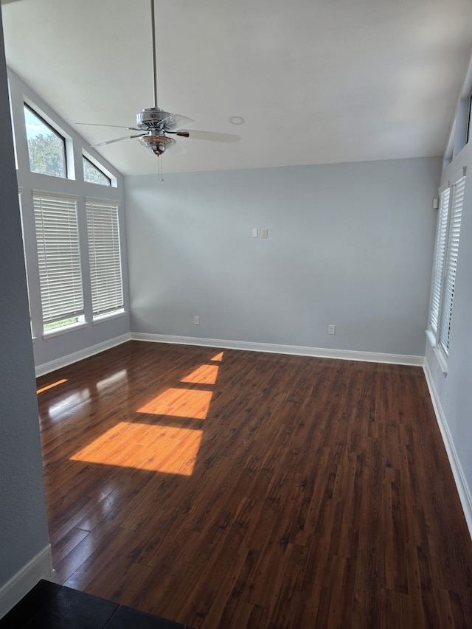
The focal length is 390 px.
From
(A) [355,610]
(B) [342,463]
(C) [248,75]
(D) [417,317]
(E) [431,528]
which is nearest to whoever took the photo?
(A) [355,610]

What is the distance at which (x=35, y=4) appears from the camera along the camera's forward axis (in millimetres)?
3037

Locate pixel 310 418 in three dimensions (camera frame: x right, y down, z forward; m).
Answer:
(0.66, 0.93, 3.53)

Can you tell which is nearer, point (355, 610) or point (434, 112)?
point (355, 610)

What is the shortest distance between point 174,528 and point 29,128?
428 centimetres

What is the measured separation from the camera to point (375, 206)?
4844 mm

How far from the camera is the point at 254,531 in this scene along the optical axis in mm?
2141

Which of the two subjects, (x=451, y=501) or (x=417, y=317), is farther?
(x=417, y=317)

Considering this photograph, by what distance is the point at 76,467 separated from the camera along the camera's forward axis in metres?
2.74

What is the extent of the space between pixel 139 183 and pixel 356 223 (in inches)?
124

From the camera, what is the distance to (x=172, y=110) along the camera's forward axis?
4094mm

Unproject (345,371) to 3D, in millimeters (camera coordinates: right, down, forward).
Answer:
(1325, 687, 4770)

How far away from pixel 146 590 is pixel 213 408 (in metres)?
2.00

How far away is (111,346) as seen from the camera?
579 centimetres

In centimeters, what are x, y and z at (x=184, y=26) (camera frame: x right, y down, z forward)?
(-39, -221, 303)

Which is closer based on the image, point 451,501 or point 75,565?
point 75,565

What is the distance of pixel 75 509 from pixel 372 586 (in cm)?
165

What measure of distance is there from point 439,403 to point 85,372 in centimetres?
381

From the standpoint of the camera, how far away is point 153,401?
3.89 m

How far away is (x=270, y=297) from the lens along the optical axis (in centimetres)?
545

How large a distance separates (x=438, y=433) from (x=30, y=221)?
14.7 ft

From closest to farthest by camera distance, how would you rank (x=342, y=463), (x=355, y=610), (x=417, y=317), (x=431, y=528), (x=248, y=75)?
(x=355, y=610), (x=431, y=528), (x=342, y=463), (x=248, y=75), (x=417, y=317)

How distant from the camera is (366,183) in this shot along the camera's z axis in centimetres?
484
